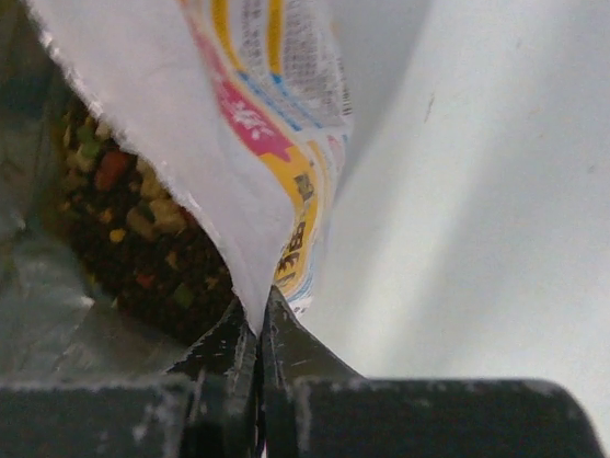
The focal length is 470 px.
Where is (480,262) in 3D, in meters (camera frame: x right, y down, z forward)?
(0.147, 0.029, 0.415)

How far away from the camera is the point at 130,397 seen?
0.033 m

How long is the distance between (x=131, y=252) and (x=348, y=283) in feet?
0.649

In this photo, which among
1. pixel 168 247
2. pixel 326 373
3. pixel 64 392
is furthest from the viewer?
pixel 168 247

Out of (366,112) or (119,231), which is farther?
(366,112)

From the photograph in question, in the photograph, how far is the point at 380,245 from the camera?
0.414 m

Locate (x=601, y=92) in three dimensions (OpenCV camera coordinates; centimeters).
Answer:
(23.6, -10.9, 40.0)

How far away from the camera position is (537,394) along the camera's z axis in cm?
3.5

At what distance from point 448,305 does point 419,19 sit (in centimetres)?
23.9

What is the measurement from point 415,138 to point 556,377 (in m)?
0.240

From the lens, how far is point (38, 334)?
0.207 meters

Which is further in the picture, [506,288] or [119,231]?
[506,288]

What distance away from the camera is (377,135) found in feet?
1.325

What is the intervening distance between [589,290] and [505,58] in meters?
0.206

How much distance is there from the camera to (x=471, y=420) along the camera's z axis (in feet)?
0.109

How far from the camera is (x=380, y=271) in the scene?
0.416 metres

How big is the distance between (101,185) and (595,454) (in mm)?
299

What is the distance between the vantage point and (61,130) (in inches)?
11.03

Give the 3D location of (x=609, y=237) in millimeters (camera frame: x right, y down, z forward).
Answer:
(250, 7, 412)

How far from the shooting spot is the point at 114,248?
28.7 centimetres

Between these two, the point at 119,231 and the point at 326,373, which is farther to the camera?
the point at 119,231

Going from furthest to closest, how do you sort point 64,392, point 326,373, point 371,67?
point 371,67 → point 326,373 → point 64,392

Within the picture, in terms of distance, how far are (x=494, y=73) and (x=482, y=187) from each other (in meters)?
0.092
